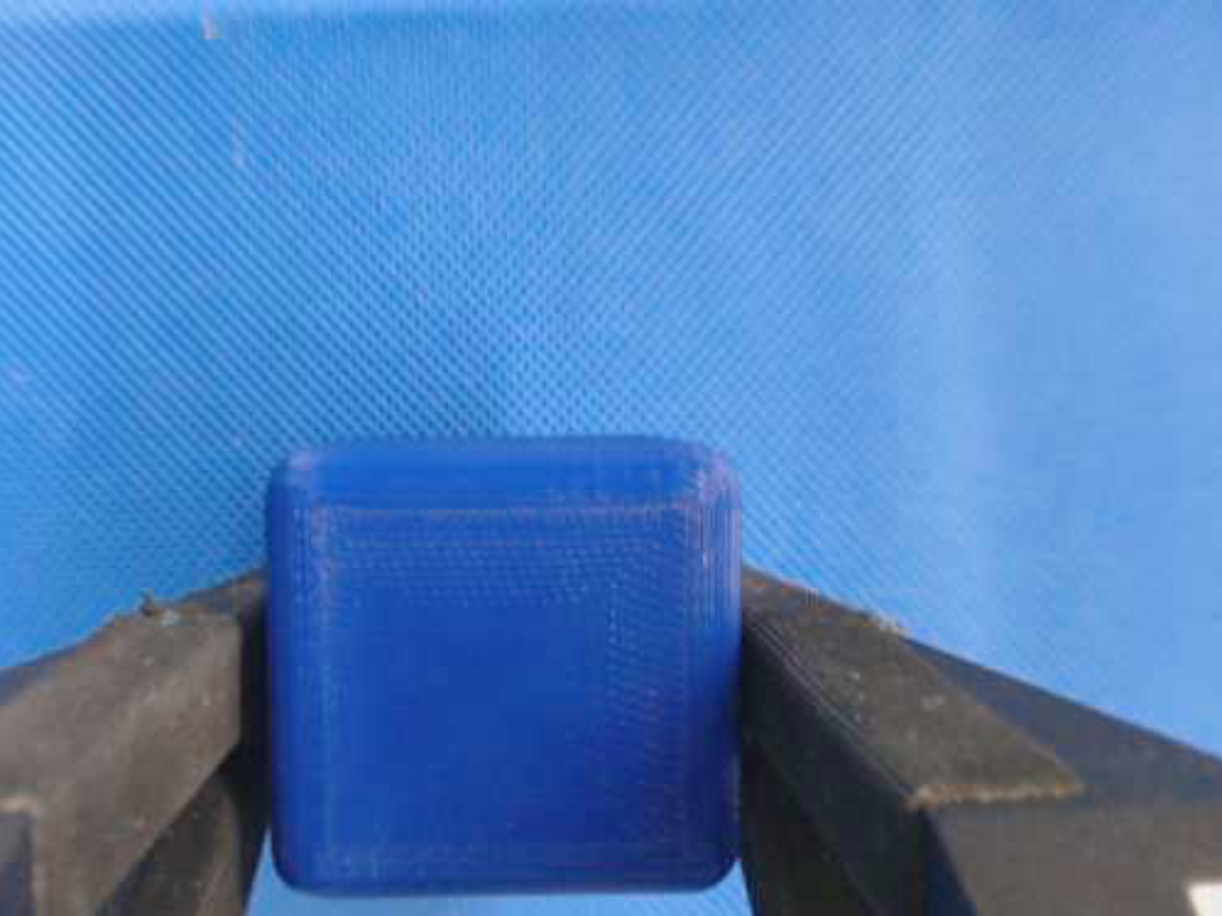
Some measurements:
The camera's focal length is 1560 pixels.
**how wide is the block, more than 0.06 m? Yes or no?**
no

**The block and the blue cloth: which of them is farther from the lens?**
the blue cloth

